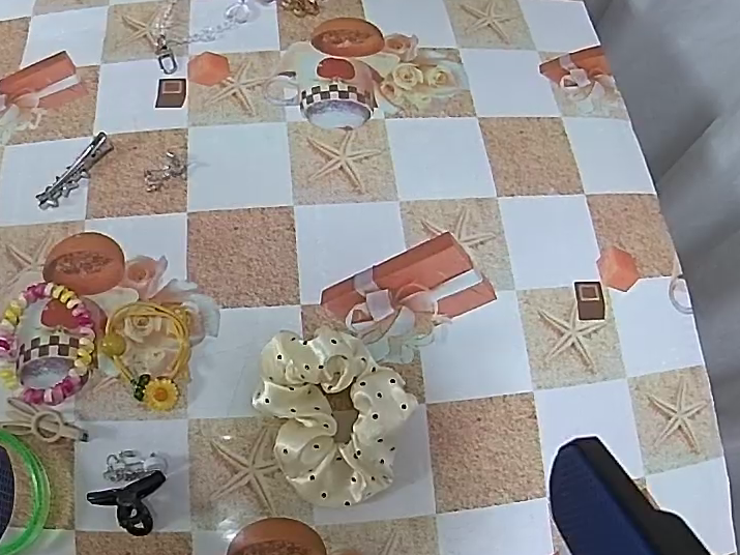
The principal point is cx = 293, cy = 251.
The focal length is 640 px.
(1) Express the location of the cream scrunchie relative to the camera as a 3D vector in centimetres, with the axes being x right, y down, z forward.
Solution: (2.8, 10.7, 31.8)
